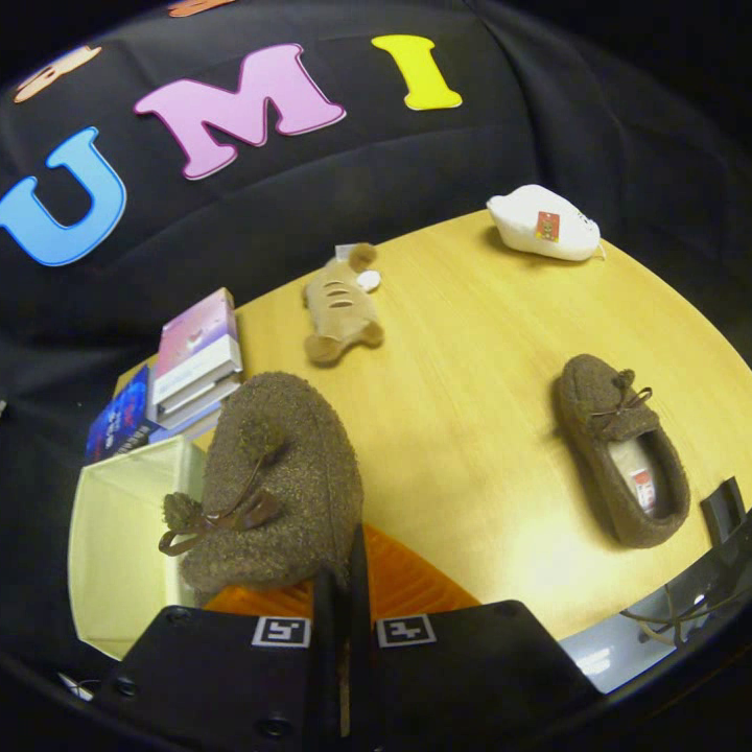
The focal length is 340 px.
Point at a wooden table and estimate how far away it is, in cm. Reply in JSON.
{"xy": [471, 397], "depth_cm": 38.9}
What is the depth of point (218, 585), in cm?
9.0
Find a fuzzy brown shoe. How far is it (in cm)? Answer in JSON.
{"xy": [278, 480], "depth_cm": 12.4}
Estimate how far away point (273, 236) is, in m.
0.657
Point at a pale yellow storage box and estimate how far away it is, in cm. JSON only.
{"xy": [121, 543], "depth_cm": 32.0}
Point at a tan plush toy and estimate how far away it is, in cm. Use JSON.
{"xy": [341, 303], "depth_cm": 49.6}
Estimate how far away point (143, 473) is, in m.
0.343
